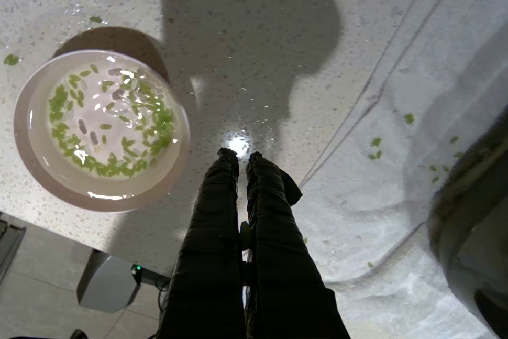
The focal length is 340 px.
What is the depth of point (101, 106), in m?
0.27
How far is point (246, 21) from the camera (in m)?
0.25
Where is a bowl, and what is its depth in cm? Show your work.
Pixel: (101, 123)
Edge pixels: (13, 122), (189, 139)
Apparent span = sqrt((189 - 13)**2 + (139 - 122)**2) = 177 px
Actual span ~ 13.5 cm
Depth = focal length * actual span / apparent span = 340 * 13.5 / 177 = 25.9 cm
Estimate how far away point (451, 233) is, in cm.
32.9
